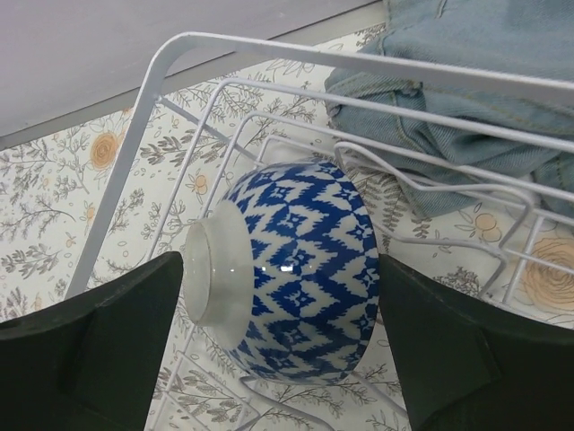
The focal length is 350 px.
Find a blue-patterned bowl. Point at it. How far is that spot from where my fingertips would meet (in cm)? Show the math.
Where the fingertips would meet: pixel (276, 261), depth ~ 14.9 cm
Blue-patterned bowl: pixel (282, 265), depth ~ 12.2 cm
Forward = object depth - fingertip depth = 12.2 - 14.9 = -2.7 cm
Right of the fingertips ~ 0.2 cm
Down from the fingertips ~ -0.2 cm
Distance = sqrt(forward**2 + right**2 + down**2) = sqrt((-2.7)**2 + 0.2**2 + (-0.2)**2) = 2.7 cm
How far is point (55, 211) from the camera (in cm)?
38.1
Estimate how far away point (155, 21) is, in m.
0.291
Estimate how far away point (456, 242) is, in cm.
20.8
